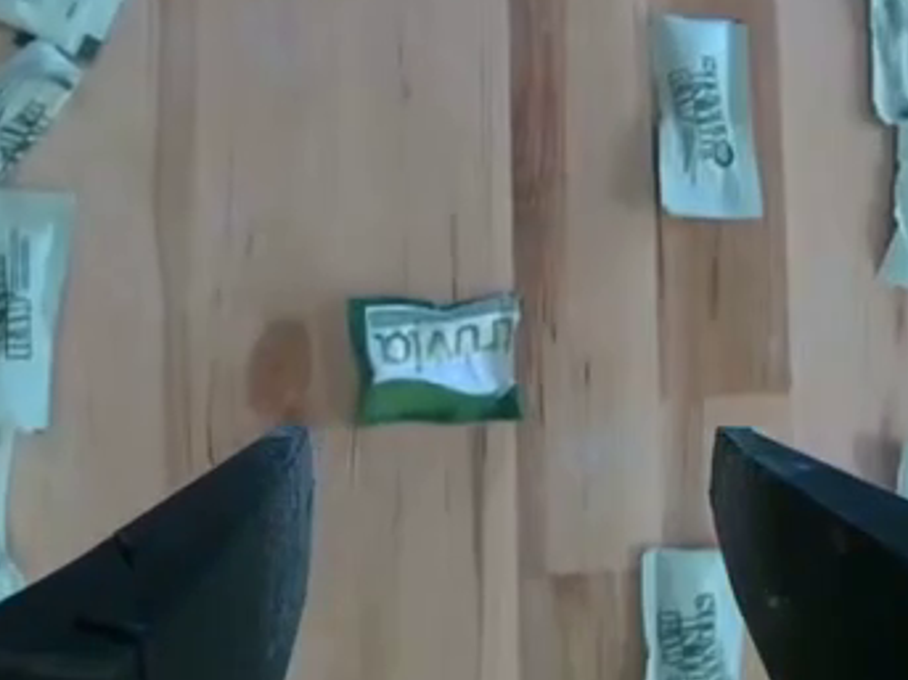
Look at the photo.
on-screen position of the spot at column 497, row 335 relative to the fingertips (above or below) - Above.
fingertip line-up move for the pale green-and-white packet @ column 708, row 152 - Right 6.9 cm, up 1.0 cm.
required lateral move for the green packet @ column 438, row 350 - Left.
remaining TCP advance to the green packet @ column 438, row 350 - 12.0 cm.
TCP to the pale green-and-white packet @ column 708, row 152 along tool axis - 16.1 cm.
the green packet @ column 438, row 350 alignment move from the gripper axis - Left 1.2 cm, down 3.6 cm.
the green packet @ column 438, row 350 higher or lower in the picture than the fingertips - Higher.
